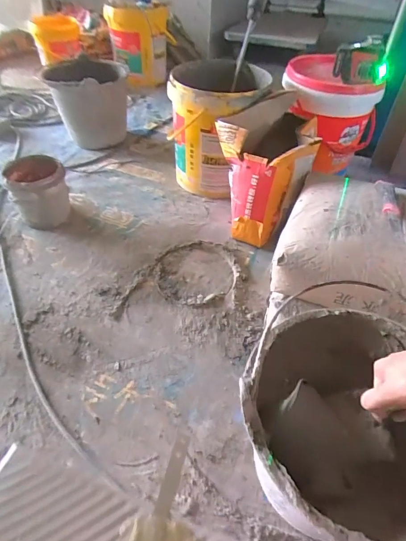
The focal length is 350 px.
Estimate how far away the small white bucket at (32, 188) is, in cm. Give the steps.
Endpoints: (36, 154), (36, 229)
Physical size ≈ 21.7 cm
Size in the image = 229 − 154 = 75 px
Distance = focal length × physical size ÷ size in the image = 350 × 21.7 ÷ 75 = 101.3 cm
